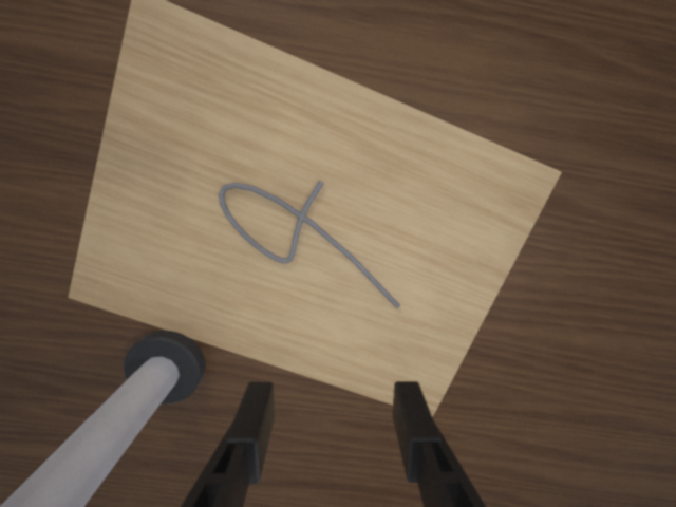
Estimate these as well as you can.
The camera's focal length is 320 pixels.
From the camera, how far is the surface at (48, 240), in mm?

358mm.

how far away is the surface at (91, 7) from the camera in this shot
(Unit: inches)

12.1in.

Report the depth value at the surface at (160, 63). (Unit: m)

0.320m.

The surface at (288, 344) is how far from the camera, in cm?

39.2cm.

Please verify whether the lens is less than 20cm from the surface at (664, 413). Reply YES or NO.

NO.

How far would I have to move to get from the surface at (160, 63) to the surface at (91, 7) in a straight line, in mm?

77mm.

